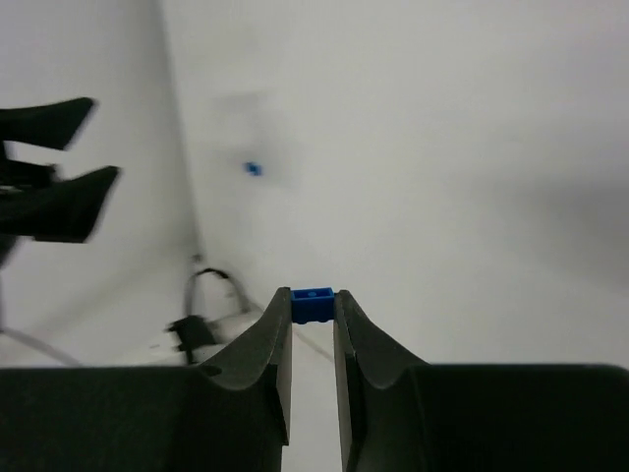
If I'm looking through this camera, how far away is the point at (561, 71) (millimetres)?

Approximately 262 mm.

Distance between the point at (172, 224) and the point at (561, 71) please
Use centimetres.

That's roughly 93.2 cm.

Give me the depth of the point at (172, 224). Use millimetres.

Close to 1008 mm.

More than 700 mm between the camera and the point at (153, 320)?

Yes

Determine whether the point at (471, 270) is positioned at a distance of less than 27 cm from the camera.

No

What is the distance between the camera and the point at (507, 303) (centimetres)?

Looks like 33.6 cm.

